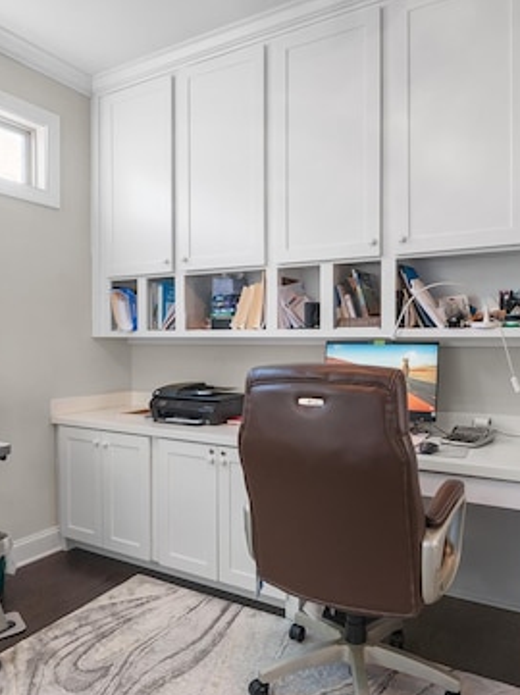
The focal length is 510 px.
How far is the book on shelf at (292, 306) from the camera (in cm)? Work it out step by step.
Opposite edges: (293, 278), (291, 329)
Real span ≈ 25.7 cm
Span in the image = sqrt((293 - 291)^2 + (329 - 278)^2) = 51 px
Depth = focal length * real span / span in the image = 510 * 25.7 / 51 = 257.0 cm
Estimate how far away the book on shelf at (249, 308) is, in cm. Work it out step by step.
Opposite edges: (249, 284), (246, 329)
Real span ≈ 23.9 cm
Span in the image = sqrt((249 - 246)^2 + (329 - 284)^2) = 45 px
Depth = focal length * real span / span in the image = 510 * 23.9 / 45 = 270.9 cm
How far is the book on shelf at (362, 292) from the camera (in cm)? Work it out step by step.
Opposite edges: (360, 269), (364, 316)
Real span ≈ 22.9 cm
Span in the image = sqrt((364 - 360)^2 + (316 - 269)^2) = 47 px
Depth = focal length * real span / span in the image = 510 * 22.9 / 47 = 248.5 cm
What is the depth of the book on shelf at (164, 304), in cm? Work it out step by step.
Opposite edges: (161, 278), (162, 331)
Real span ≈ 31.7 cm
Span in the image = sqrt((162 - 161)^2 + (331 - 278)^2) = 53 px
Depth = focal length * real span / span in the image = 510 * 31.7 / 53 = 305.0 cm
